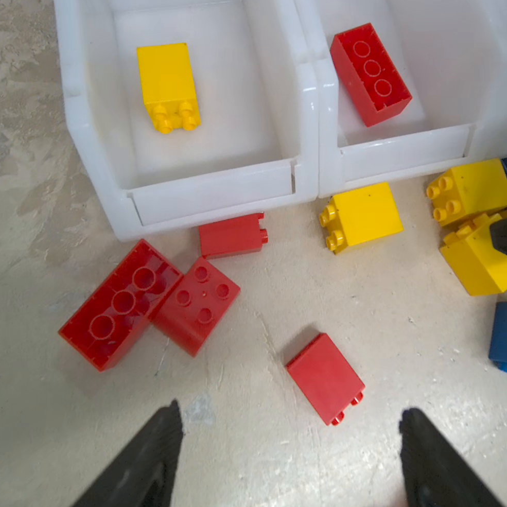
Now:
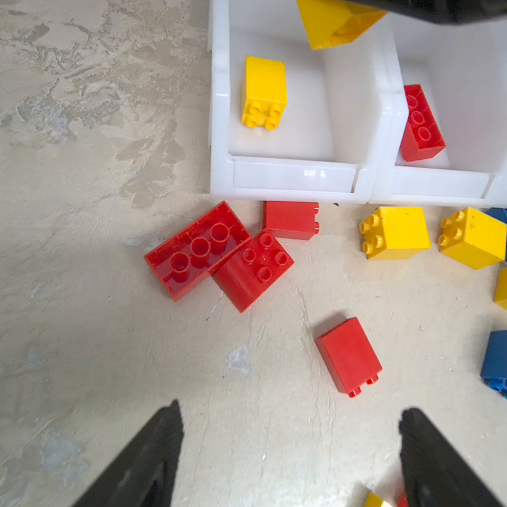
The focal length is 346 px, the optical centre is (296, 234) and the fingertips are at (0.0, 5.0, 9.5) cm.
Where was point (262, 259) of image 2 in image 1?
[200, 297]
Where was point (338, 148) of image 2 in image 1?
[277, 133]
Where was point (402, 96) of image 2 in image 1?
[328, 60]
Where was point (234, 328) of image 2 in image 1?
[189, 377]
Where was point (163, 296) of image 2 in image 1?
[94, 367]
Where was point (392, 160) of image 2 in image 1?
[334, 143]
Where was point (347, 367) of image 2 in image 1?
[323, 394]
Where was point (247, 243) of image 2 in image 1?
[178, 283]
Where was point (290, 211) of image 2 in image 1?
[228, 228]
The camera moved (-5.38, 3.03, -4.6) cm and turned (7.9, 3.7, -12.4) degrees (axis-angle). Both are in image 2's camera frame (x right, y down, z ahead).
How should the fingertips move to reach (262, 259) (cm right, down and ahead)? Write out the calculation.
In image 1: (200, 297)
Lens distortion: small
With the camera's turn undone = (200, 297) rotated by (-7.9, -3.7, 12.4) degrees = (155, 323)
Disparity in x = 155 - 262 = -107 px
Pixels from centre = 155 - 296 = -141 px
Depth = (focal length * move right - pixels from centre * move ahead) / disparity = (346 * (-5.38) - (-141) * (-4.6)) / (-107) = (-1861.48 - 648.6) / (-107) = -2510.08 / (-107) = 23.5 cm
Right of the camera = (x - centre x) * depth / focal length = (262 - 296) * 23.5 / 346 = -2.3 cm
Down from the camera = (y - centre y) * depth / focal length = (259 - 234) * 23.5 / 346 = 1.7 cm
From the fingertips = (right, down, depth) - fingertips = (-2.3, 1.7, 23.5) - (0.0, 5.0, 9.5) = (-2.3, -3.3, 14.0) cm
Between the fingers? no
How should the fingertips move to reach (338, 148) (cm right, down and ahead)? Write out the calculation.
In image 1: (277, 133)
Lens distortion: small
With the camera's turn undone = (277, 133) rotated by (-7.9, -3.7, 12.4) degrees = (272, 178)
Disparity in x = 272 - 338 = -66 px
Pixels from centre = 272 - 296 = -24 px
Depth = (focal length * move right - pixels from centre * move ahead) / disparity = (346 * (-5.38) - (-24) * (-4.6)) / (-66) = (-1861.48 - 110.4) / (-66) = -1971.88 / (-66) = 29.9 cm
Right of the camera: about 3.7 cm
Down from the camera: about -6.9 cm
From the fingertips = (right, down, depth) - fingertips = (3.7, -6.9, 29.9) - (0.0, 5.0, 9.5) = (3.7, -11.9, 20.4) cm
Between the fingers? no
